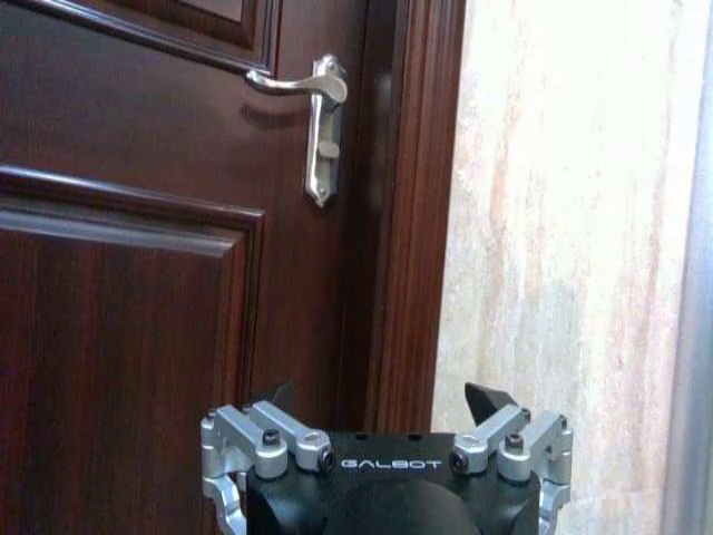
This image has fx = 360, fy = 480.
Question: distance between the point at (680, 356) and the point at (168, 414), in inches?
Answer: Around 30.6 inches

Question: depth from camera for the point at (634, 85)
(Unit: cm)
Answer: Around 54.8 centimeters

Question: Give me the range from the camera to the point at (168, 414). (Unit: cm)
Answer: Around 43.4 centimeters

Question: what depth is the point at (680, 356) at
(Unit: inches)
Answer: Around 23.6 inches

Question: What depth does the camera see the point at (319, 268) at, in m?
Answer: Around 0.487 meters

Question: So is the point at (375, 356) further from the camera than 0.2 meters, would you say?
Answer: Yes

